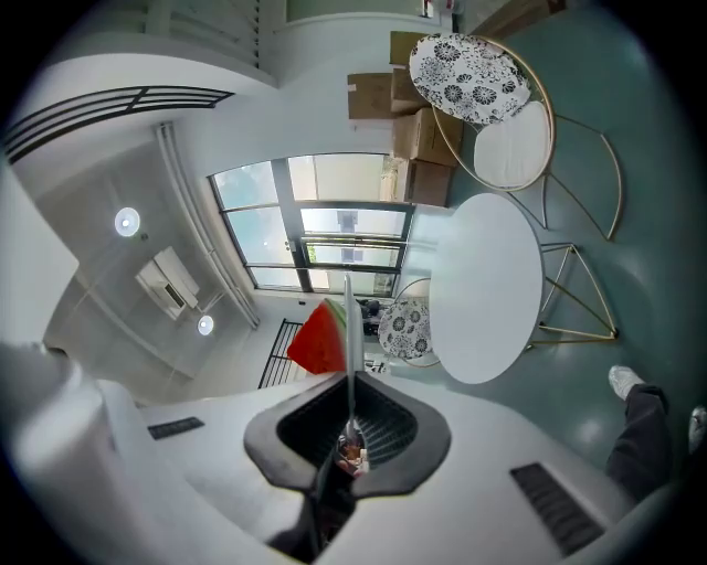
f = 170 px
Question: Tell me how far into the scene the spot at pixel (485, 289) sits, measured from the camera.
Answer: 32 cm

Question: The table is how far from the camera?
Answer: 31 cm

Question: How much distance lies between the spot at pixel (215, 272) and the spot at pixel (297, 247), point to point?
Answer: 219 cm

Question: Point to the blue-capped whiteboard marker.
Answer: not in the image

